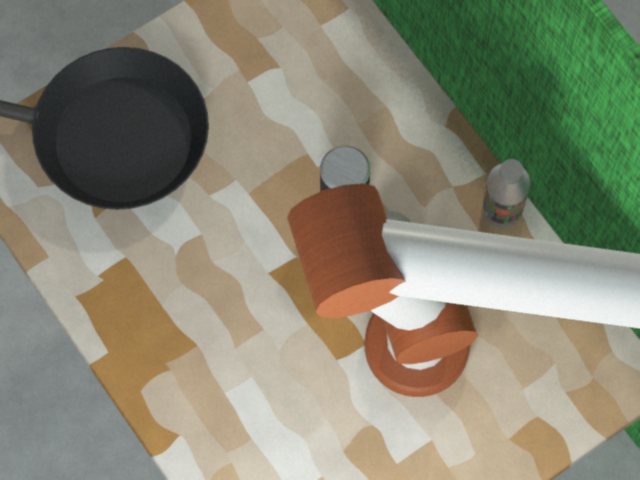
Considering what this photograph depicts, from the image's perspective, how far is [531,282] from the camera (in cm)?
215.2

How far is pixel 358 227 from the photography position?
84.11 inches

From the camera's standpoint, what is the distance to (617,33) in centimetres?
247.7

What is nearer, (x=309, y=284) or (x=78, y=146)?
(x=309, y=284)

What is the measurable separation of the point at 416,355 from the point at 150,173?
49.6cm

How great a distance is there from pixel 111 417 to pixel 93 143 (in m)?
0.835

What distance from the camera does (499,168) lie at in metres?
2.584

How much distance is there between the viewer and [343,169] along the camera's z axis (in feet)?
8.454

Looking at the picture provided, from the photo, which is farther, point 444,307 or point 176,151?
point 176,151

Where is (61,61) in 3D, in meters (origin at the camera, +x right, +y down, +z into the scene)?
(-0.478, -0.330, 3.657)

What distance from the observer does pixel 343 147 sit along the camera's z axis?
258.7 centimetres

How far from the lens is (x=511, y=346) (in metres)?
2.622

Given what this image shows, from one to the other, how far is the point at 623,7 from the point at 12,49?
1.139 meters

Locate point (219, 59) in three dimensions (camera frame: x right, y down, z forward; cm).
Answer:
(-14.0, -25.2, 276.5)

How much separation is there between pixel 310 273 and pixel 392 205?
1.830 ft

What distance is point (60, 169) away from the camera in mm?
2699

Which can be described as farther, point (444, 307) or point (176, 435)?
point (176, 435)
